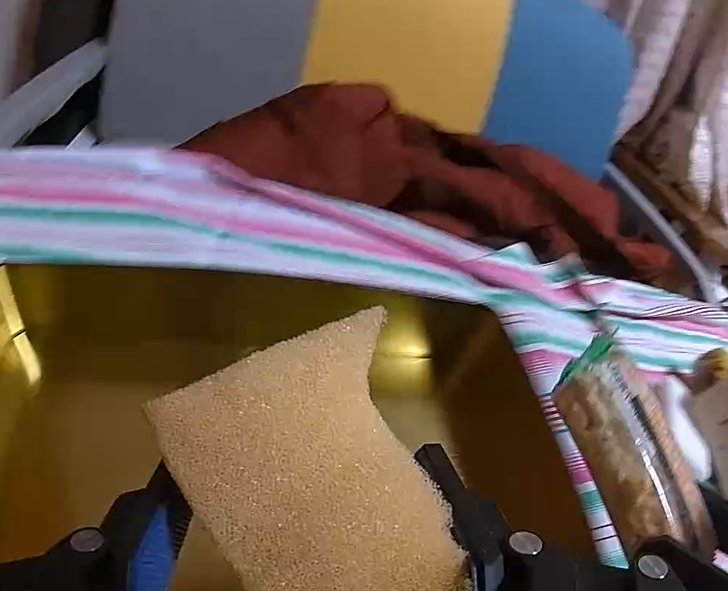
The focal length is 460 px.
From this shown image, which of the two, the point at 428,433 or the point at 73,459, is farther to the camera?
the point at 428,433

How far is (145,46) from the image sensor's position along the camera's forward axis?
67.5cm

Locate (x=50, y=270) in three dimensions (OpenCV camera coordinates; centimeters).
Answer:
(-14.9, -1.5, 18.3)

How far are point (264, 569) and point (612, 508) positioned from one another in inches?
4.08

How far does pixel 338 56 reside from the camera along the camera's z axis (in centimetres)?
75.8

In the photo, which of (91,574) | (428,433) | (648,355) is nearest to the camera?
(91,574)

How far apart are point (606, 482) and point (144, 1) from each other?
2.985 feet

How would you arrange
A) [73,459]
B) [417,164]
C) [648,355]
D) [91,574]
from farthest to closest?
[417,164]
[648,355]
[73,459]
[91,574]

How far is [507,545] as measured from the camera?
0.248 ft

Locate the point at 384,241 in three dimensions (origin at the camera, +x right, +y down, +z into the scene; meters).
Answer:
(0.017, -0.043, 0.362)

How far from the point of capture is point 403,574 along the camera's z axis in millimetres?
76

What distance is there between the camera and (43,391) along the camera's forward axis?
0.183 meters

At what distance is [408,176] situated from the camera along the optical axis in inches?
18.85

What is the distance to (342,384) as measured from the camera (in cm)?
10.6

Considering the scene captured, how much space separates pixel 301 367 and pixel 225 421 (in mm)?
23

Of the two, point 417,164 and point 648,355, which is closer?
point 648,355

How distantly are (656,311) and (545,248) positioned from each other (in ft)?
0.533

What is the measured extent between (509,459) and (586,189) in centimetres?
49.6

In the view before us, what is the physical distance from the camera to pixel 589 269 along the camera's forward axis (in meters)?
0.546

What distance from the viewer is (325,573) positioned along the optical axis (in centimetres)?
7.6

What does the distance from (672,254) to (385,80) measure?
67.0 cm

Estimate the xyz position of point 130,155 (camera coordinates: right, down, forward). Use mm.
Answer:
(-199, -127, 349)

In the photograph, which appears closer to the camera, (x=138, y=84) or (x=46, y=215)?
(x=46, y=215)
